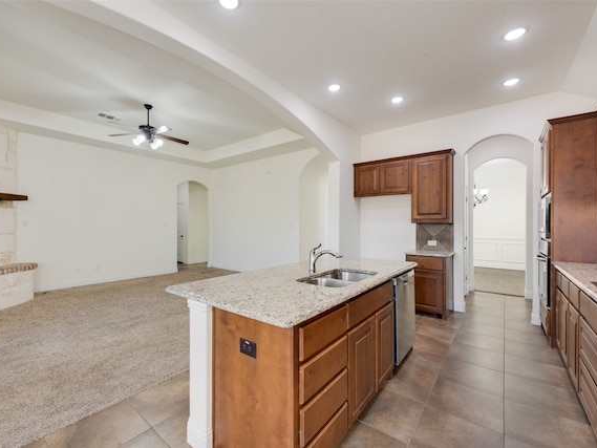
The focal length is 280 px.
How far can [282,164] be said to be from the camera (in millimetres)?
6412

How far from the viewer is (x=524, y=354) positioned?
2883 millimetres

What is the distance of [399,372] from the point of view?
2.50m

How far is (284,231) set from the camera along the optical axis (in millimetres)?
6442

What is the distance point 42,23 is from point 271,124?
3213 millimetres

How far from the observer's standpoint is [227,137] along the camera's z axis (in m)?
5.95

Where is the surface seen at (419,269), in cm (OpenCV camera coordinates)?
(172, 65, 405)

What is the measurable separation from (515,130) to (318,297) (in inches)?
158

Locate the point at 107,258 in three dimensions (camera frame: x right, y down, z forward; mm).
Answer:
(-4131, 746, 5868)

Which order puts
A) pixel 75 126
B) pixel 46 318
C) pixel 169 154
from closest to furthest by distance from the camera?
1. pixel 46 318
2. pixel 75 126
3. pixel 169 154

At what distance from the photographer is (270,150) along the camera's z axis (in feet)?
19.7

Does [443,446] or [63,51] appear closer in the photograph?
[443,446]

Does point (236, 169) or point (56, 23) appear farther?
point (236, 169)

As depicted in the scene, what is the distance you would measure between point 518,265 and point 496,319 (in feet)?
15.8

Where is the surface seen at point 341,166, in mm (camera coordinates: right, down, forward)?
(704, -962, 4668)

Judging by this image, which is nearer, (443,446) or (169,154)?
(443,446)

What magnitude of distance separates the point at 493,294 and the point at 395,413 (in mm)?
4270

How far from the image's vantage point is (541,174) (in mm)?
3499

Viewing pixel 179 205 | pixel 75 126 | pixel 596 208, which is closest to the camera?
pixel 596 208

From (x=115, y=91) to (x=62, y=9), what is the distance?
170cm

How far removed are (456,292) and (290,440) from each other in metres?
3.83

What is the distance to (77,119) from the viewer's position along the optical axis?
16.1 ft

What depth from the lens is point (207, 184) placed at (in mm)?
7732
